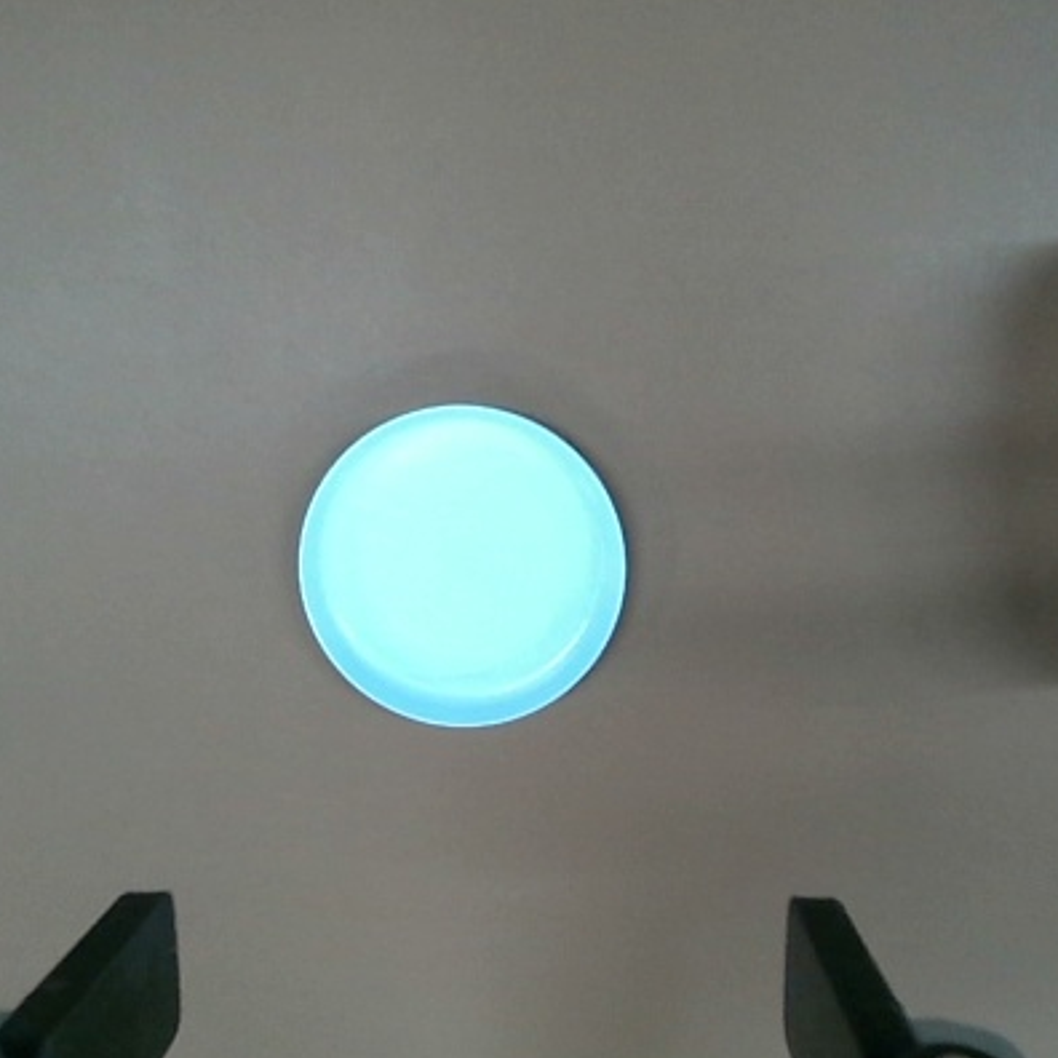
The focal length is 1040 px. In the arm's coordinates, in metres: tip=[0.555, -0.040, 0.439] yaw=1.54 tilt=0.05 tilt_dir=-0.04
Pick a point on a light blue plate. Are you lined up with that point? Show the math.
Light blue plate: at (463, 546)
Going straight down, the gripper lands at: (528, 565)
Error right in the image ≈ -0.038 m
Error up in the image ≈ 0.012 m
Image right, in the arm's axes = (cos(yaw), sin(yaw)) = (cos(1.54), sin(1.54)) = (0.031, 1.000)
Image up, in the arm's axes = (-sin(yaw), cos(yaw)) = (-1.000, 0.031)
Move = error right × image right + error up × image up = -0.038 × (0.031, 1.000) + 0.012 × (-1.000, 0.031) = (-0.013, -0.038) m
Target = tip + move = (0.555, -0.040) + (-0.013, -0.038) = (0.542, -0.078) m
Length of the move = √((-0.013)² + (-0.038)²) = 0.040 m
Lined up (within 0.02 m)? 0.040 ≥ 0.02, so no
